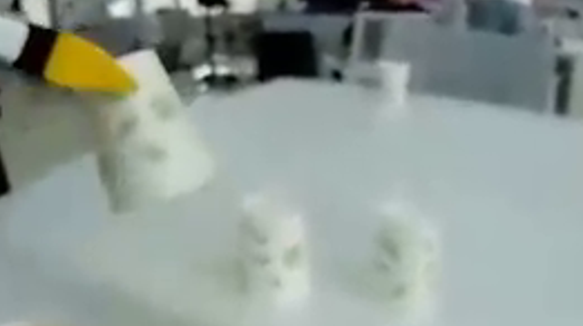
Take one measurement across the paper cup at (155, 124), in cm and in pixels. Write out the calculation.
Actual span: about 5.4 cm
Endpoints: (97, 148), (187, 112)
Span in the image = sqrt((187 - 97)^2 + (148 - 112)^2) = 97 px
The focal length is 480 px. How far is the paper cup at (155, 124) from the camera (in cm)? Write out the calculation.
Distance = focal length * actual span / span in the image = 480 * 5.4 / 97 = 26.7 cm
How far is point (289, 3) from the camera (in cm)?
514.3
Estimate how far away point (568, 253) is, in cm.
42.0
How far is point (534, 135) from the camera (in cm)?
76.7
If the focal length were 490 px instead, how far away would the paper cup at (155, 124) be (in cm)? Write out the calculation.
Distance = focal length * actual span / span in the image = 490 * 5.4 / 97 = 27.3 cm
